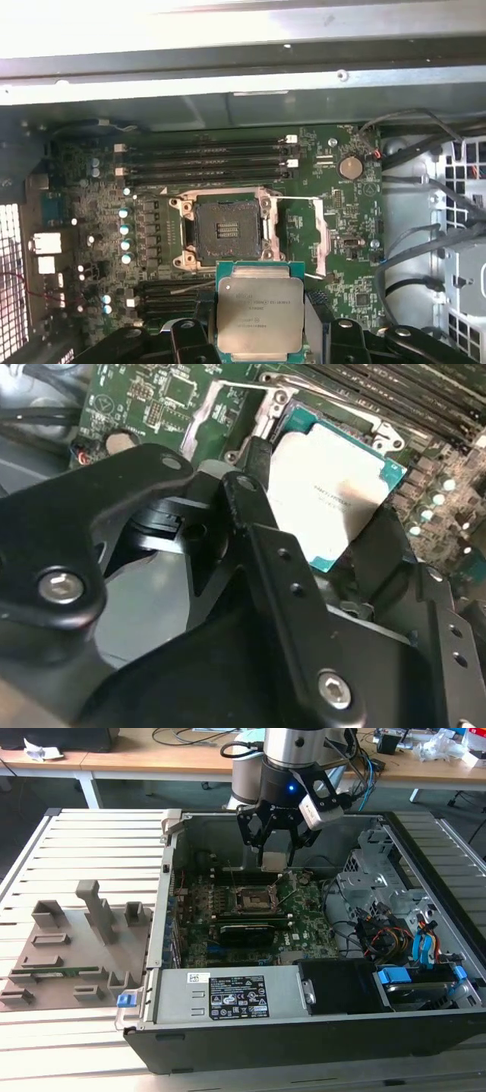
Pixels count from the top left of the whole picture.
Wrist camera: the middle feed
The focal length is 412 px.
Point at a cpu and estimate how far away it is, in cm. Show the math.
Pixel: (329, 489)
Edge pixels: (270, 463), (367, 522)
Size in the image = √((367 - 270)² + (522 - 463)²) = 114 px
Physical size ≈ 4.2 cm
Depth = focal length × physical size / size in the image = 412 × 4.2 / 114 = 15.2 cm
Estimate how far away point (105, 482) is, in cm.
8.6
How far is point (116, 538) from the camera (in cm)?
9.0
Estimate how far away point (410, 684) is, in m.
0.081
